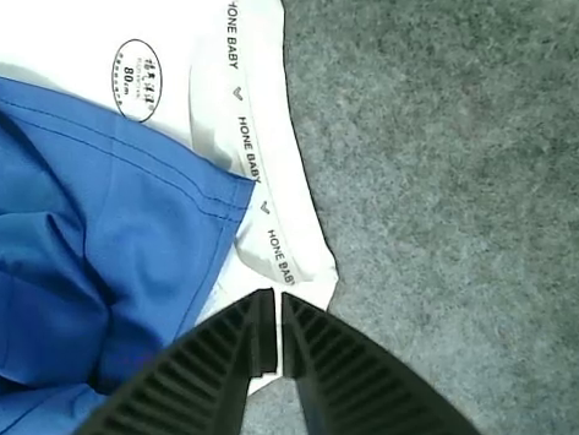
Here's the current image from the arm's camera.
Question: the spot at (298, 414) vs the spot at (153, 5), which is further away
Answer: spot at (298, 414)

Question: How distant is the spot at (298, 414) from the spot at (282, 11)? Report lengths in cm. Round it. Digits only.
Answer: 18

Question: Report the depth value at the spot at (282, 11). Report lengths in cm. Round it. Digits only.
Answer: 22

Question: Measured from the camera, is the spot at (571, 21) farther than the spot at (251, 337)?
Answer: yes

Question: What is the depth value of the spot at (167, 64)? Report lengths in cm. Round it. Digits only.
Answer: 22

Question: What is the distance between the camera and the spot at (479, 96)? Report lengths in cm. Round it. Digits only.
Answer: 22

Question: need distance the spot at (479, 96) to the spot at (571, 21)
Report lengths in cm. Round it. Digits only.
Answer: 4

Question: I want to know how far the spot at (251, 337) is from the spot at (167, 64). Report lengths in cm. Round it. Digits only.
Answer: 14

